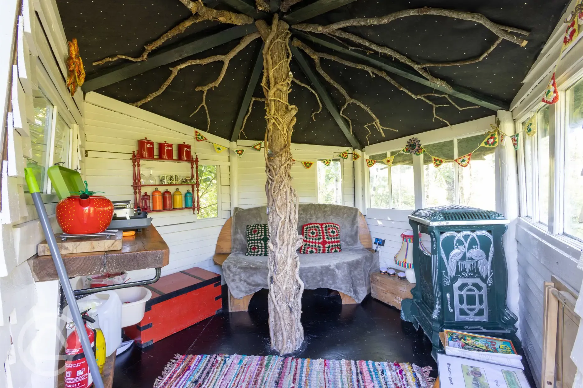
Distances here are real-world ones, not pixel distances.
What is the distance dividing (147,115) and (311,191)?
2.70 meters

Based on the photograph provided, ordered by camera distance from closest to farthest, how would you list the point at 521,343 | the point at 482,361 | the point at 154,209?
the point at 482,361 → the point at 521,343 → the point at 154,209

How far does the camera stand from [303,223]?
178 inches

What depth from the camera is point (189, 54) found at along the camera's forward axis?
2.57 meters

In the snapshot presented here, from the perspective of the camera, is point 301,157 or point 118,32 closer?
point 118,32

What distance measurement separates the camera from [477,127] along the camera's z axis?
320 cm

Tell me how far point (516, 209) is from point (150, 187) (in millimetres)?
3672

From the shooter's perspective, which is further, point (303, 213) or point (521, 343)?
point (303, 213)

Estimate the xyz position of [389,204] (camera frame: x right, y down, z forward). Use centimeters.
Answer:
(148, 16, 450)

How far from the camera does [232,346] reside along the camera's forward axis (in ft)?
8.92

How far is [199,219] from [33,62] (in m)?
3.06

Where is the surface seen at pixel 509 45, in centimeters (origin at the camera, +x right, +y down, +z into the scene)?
(151, -103, 206)

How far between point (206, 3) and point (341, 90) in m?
1.81

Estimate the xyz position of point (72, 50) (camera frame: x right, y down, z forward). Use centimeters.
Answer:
(-118, -77, 161)

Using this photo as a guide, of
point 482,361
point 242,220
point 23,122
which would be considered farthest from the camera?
point 242,220

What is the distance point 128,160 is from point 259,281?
1938 millimetres

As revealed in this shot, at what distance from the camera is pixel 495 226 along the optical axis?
2.30 m

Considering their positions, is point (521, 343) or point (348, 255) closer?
point (521, 343)

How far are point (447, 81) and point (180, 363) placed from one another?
11.1 ft

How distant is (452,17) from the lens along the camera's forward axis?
6.66 feet

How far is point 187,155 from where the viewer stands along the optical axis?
3645 mm

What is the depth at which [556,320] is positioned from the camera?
4.95ft

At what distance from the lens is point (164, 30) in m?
2.21
